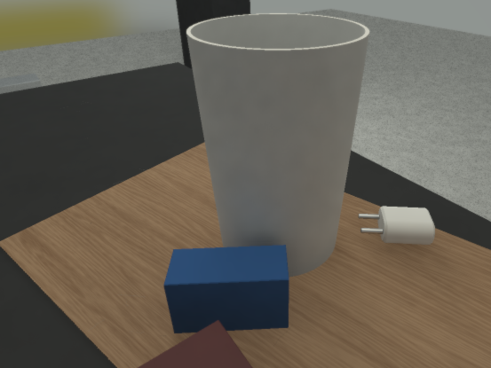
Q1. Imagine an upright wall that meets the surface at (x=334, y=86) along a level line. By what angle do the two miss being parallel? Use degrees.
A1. 2 deg

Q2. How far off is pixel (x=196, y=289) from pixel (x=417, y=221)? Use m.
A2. 0.183 metres

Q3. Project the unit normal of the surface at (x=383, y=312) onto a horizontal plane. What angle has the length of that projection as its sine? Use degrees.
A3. 0 deg

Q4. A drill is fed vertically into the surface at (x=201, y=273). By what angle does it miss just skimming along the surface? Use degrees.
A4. 90 deg

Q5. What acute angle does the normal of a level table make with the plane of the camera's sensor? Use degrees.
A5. 33 deg

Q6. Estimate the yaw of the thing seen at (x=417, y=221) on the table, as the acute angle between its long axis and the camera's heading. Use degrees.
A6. 79 deg

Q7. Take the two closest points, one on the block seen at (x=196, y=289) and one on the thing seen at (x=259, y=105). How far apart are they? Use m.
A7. 0.011 metres

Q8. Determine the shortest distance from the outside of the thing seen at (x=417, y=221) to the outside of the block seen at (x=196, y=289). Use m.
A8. 0.081 metres

